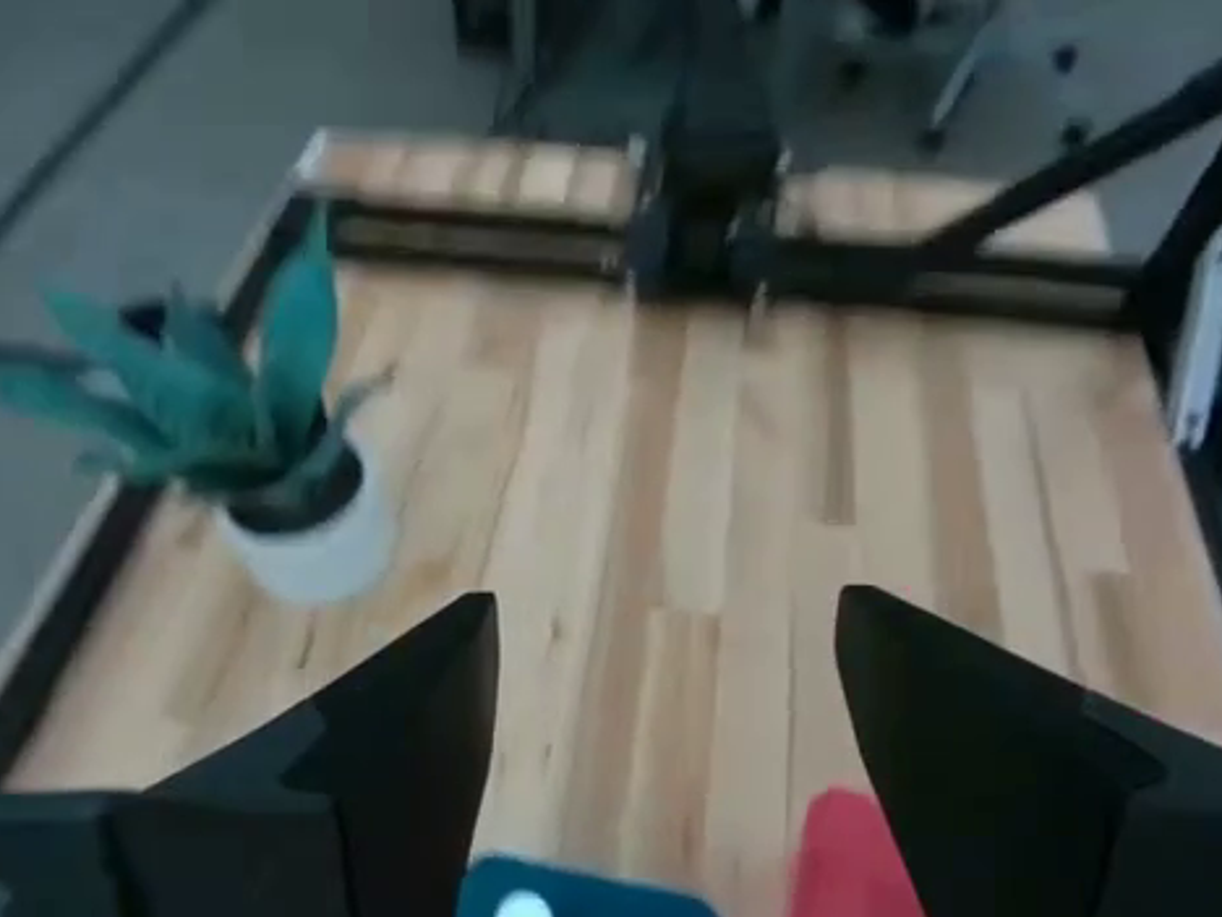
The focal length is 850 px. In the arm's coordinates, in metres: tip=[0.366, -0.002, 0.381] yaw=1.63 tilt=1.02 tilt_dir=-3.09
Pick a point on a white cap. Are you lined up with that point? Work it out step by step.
White cap: at (520, 902)
Going straight down, the gripper lands: below the image
Offset right in the image ≈ -0.038 m
Offset up in the image ≈ 0.035 m
Image right, in the arm's axes = (cos(yaw), sin(yaw)) = (cos(1.63), sin(1.63)) = (-0.059, 0.998)
Image up, in the arm's axes = (-sin(yaw), cos(yaw)) = (-0.998, -0.059)
Move = offset right × image right + offset up × image up = -0.038 × (-0.059, 0.998) + 0.035 × (-0.998, -0.059) = (-0.033, -0.040) m
Target = tip + move = (0.366, -0.002) + (-0.033, -0.040) = (0.333, -0.042) m
Length of the move = √((-0.033)² + (-0.040)²) = 0.052 m
Lined up (within 0.02 m)? 0.052 ≥ 0.02, so no
